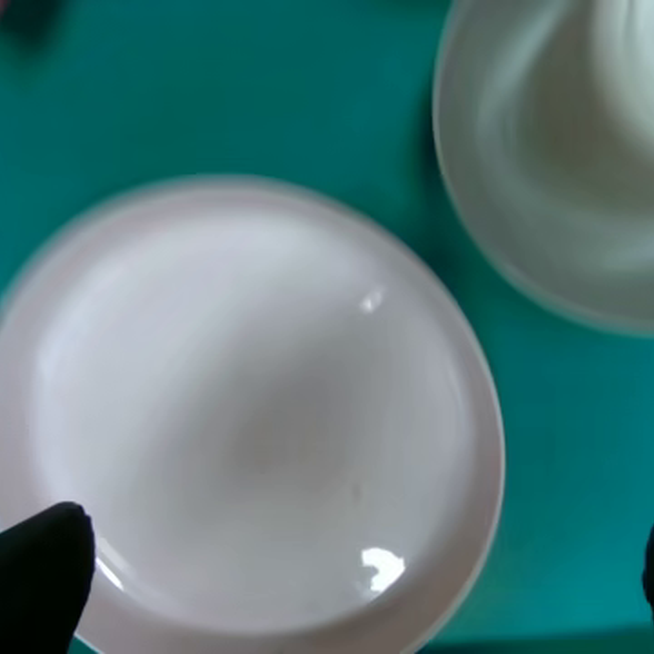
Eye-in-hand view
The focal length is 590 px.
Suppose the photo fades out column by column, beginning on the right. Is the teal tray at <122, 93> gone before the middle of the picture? No
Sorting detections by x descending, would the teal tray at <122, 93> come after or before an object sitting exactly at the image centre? After
